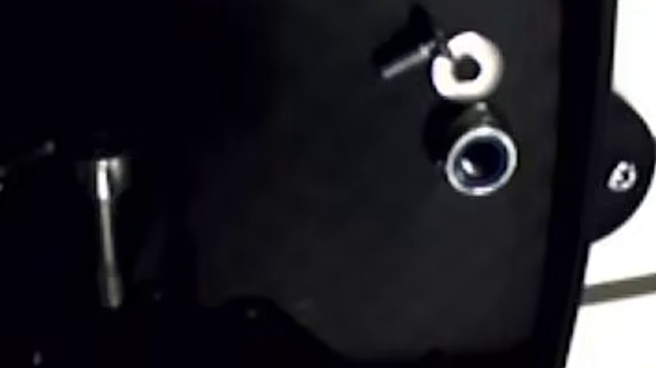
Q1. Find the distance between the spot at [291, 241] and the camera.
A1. I'd estimate 18.5 cm.

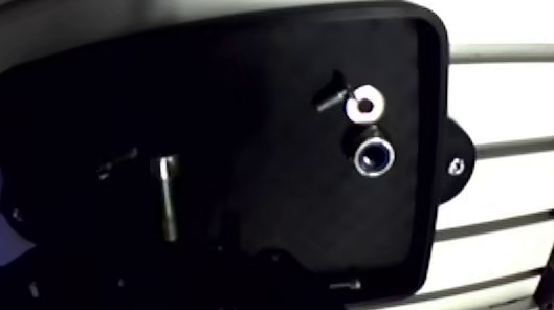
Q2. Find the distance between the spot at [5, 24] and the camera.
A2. I'd estimate 14.5 cm.

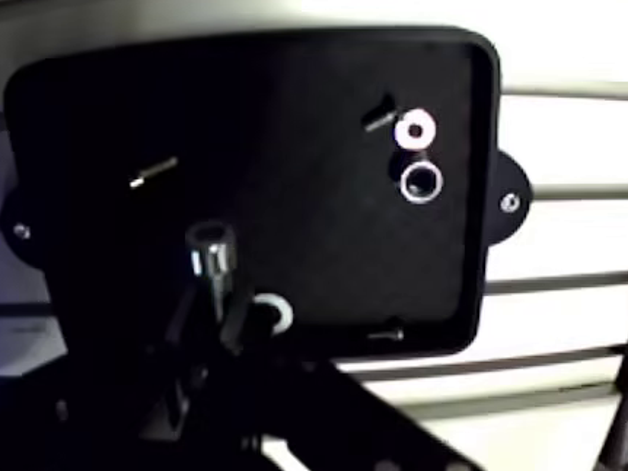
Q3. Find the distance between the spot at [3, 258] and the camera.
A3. I'd estimate 25.1 cm.

